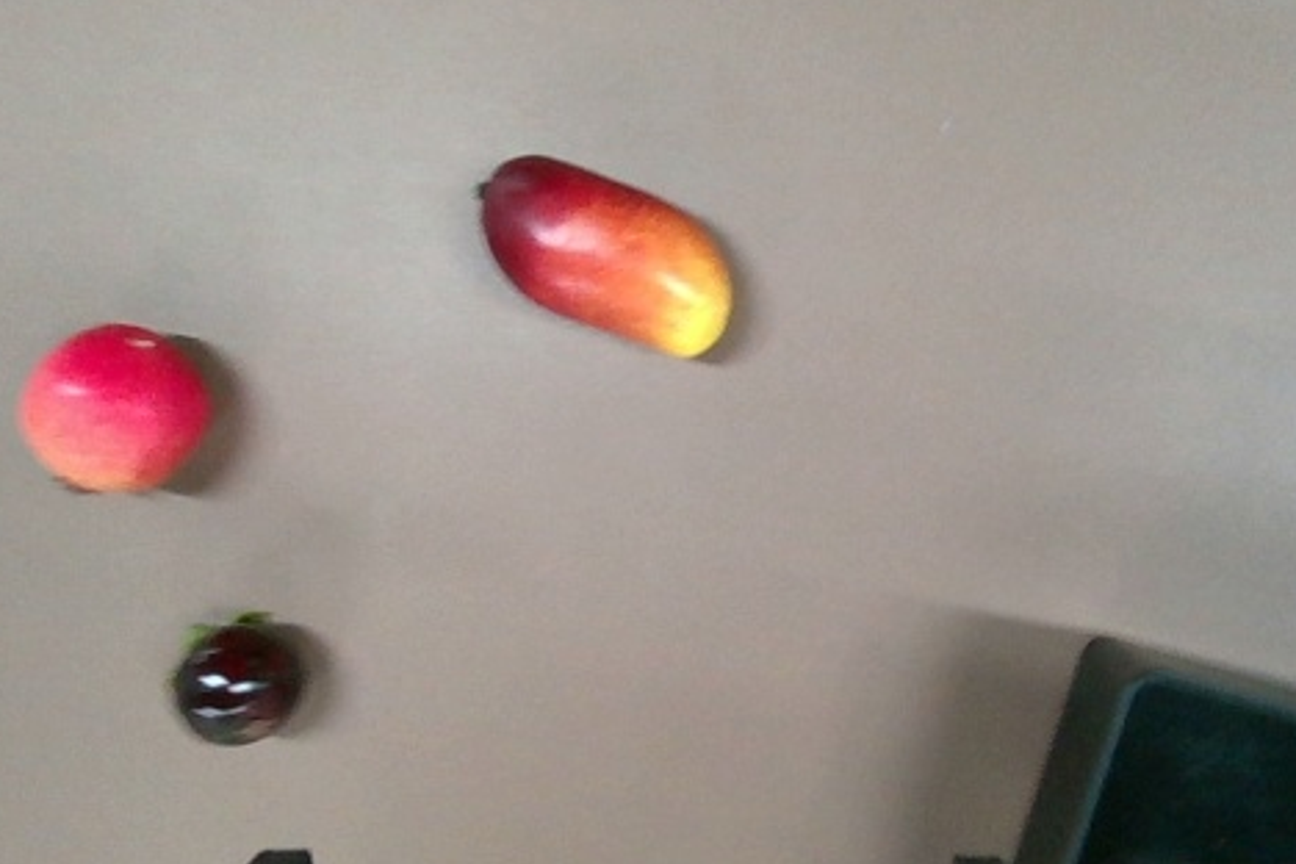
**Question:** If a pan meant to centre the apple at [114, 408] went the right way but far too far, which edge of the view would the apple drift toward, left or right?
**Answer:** Right.

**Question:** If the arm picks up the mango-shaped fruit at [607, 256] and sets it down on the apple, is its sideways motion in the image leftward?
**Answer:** Yes.

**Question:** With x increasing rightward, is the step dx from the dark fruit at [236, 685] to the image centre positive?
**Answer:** Yes.

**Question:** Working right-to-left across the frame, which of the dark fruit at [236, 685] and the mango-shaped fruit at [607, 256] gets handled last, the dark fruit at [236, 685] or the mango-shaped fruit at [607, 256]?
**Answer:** The dark fruit.

